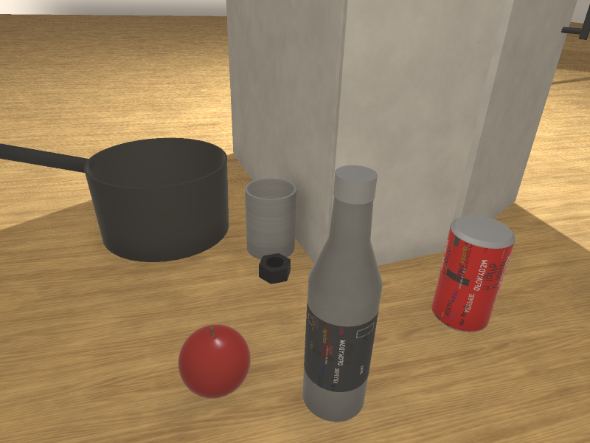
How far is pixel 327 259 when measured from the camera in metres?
0.33

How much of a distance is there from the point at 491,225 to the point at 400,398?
20.7cm

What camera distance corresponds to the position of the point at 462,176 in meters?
0.59

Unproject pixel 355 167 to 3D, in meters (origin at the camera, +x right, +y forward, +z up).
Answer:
(0.044, 0.314, 0.040)

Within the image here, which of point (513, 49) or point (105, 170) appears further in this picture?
point (105, 170)

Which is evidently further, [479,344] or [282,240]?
[282,240]

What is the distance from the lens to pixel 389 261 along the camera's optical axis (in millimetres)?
612

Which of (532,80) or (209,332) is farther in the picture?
(532,80)

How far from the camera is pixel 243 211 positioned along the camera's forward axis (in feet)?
2.43

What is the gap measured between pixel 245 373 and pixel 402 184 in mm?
307

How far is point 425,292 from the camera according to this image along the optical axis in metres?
0.56

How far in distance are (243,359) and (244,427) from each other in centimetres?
5.8

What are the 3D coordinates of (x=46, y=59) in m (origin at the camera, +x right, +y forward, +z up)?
(-1.154, 1.996, 0.753)

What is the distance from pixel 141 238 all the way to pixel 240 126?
0.38 metres

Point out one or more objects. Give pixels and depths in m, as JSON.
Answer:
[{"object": "nut", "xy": [274, 272], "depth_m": 0.557}, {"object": "bottle", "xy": [343, 302], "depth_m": 0.323}, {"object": "pot", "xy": [150, 210], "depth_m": 0.560}, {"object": "mug", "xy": [270, 217], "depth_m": 0.577}]

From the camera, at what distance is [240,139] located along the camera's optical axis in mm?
895

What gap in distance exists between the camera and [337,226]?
31.3cm

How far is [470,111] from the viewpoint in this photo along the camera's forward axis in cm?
53.9
